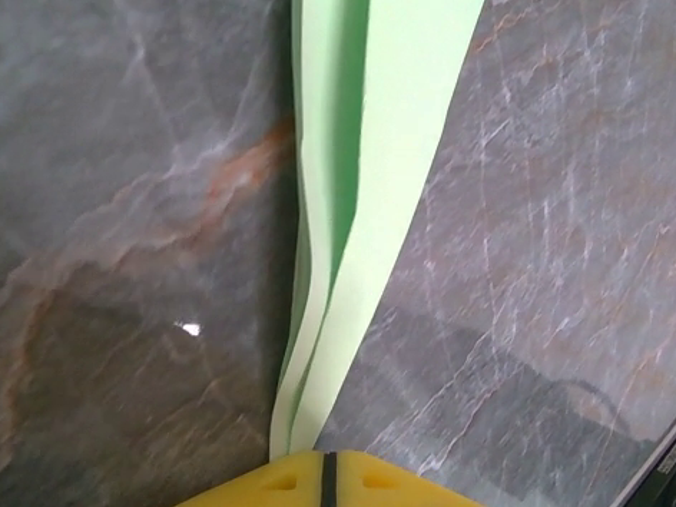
Calculate the gripper-frame translation, excluding approach, that aligns the gripper with the paper @ x=391, y=7. A rough figure will do.
0.01 meters to the right, 0.07 meters up
Depth estimate for the paper @ x=391, y=7, please. A rough figure will do.
~0.07 meters
